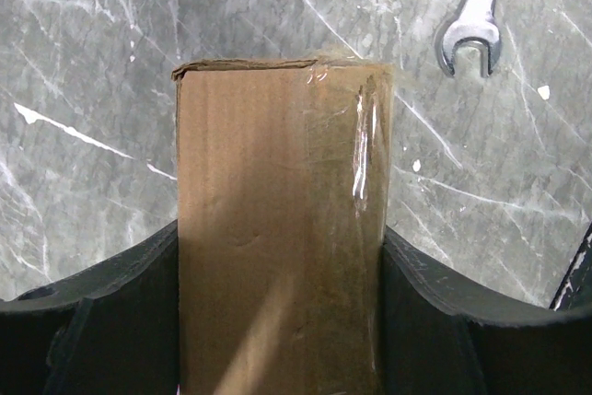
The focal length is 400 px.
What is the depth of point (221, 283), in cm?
11.5
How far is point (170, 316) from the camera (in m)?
0.110
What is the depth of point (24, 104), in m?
0.302
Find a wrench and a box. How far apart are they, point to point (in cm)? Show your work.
Wrench: at (471, 29), depth ≈ 28.5 cm
Box: at (284, 121), depth ≈ 11.2 cm
Gap across the image ≈ 15.7 cm
Depth gap = 28.5 - 11.2 = 17.3 cm
Straight-line distance = √(gap across the image² + depth gap²) = √(15.7² + 17.3²) = 23.4 cm
